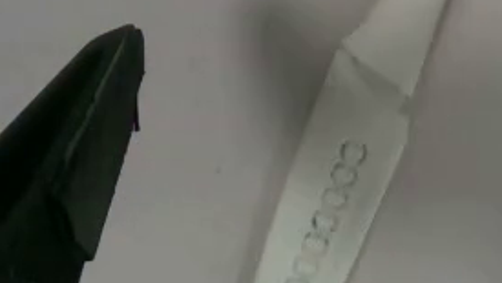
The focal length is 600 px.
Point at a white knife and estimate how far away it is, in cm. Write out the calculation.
Pixel: (356, 128)
Endpoints: (343, 43), (420, 72)
Apparent size = sqrt((420 - 343)^2 + (72 - 43)^2) = 82 px
Physical size: about 2.4 cm
Depth = focal length * physical size / apparent size = 600 * 2.4 / 82 = 17.6 cm
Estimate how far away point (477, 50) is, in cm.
17.3
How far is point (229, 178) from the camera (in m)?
0.17
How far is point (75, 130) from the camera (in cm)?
9.0
